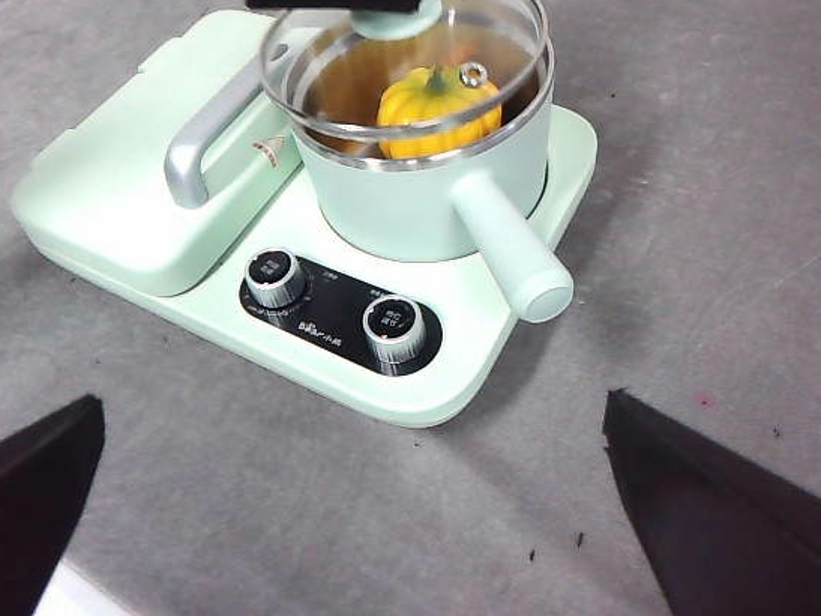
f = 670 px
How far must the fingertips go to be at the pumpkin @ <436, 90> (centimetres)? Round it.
31 centimetres

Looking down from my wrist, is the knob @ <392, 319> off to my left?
nope

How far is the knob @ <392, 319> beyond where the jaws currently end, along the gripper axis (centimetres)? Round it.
23 centimetres

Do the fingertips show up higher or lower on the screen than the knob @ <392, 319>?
lower

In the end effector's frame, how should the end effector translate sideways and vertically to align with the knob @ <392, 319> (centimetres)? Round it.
right by 2 centimetres and down by 10 centimetres

